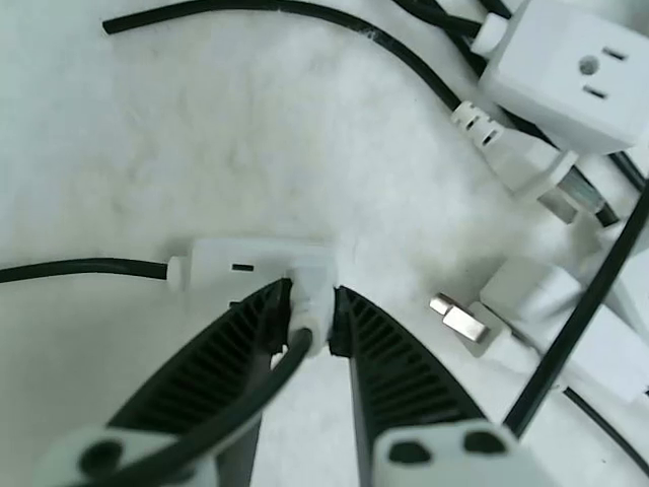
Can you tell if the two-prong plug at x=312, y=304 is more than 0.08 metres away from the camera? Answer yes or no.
Yes.

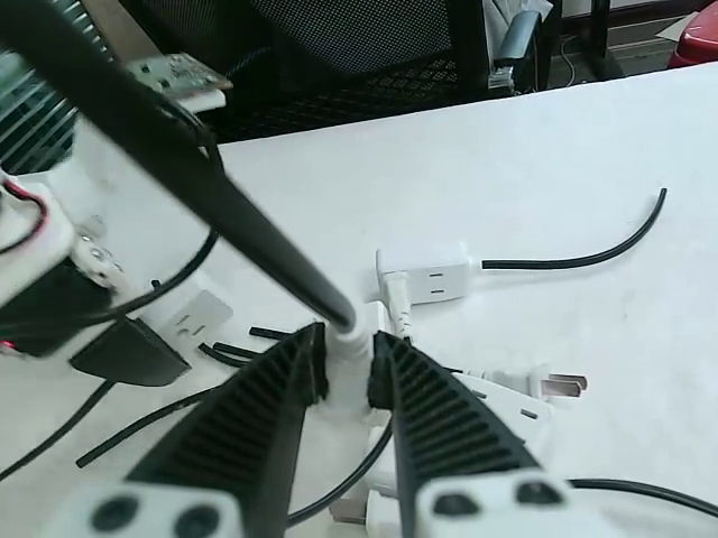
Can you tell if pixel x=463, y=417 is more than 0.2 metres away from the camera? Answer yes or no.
No.

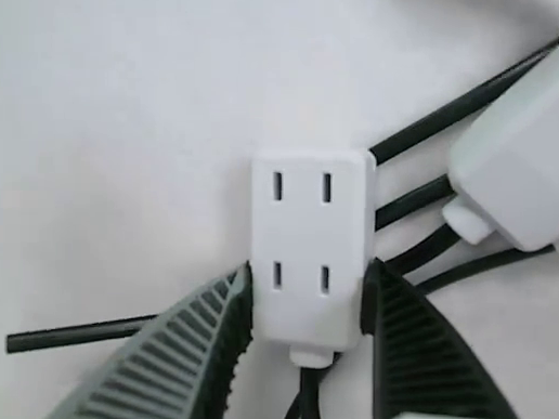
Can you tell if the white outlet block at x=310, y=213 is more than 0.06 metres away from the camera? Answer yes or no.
Yes.

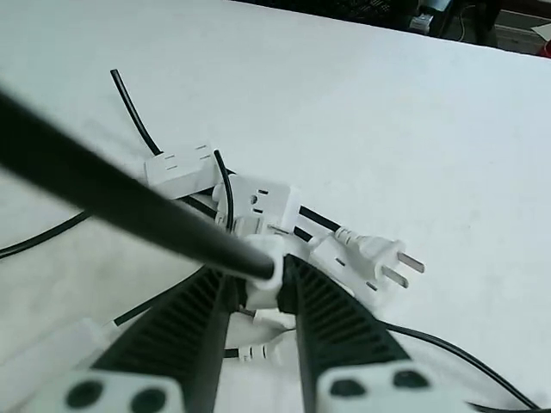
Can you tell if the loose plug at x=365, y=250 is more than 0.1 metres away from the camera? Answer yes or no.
Yes.

